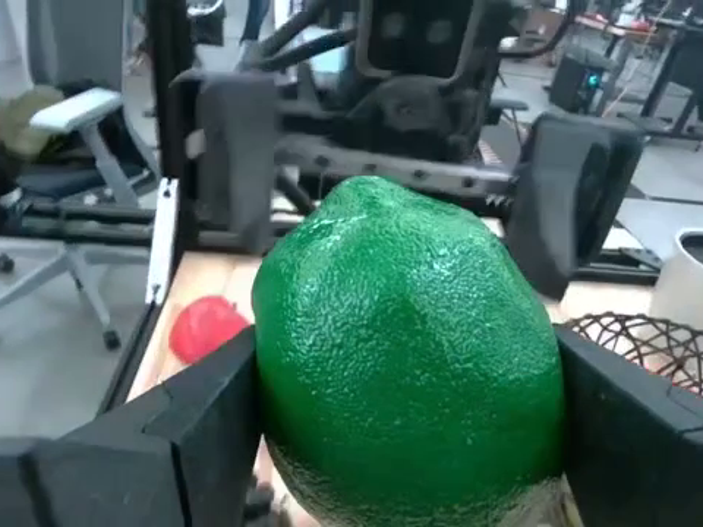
Prompt: Which one is more distant from the lens: pixel 601,438 or pixel 138,343? Return JSON.
Response: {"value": "pixel 138,343"}

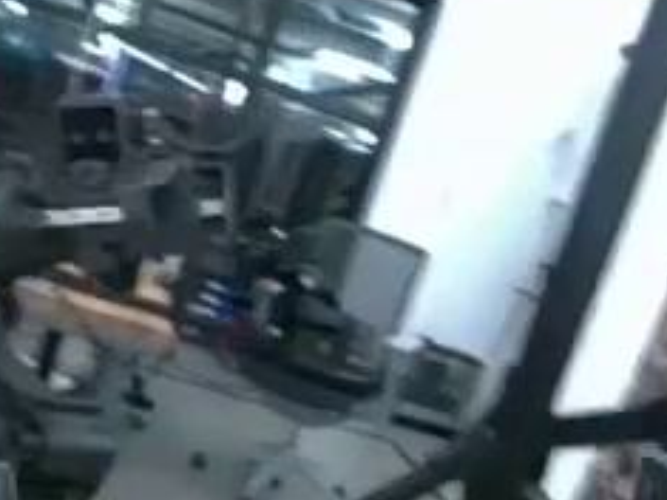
Prompt: Which one is more distant from the lens: pixel 438,311 or pixel 35,223? Return JSON.
Response: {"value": "pixel 438,311"}

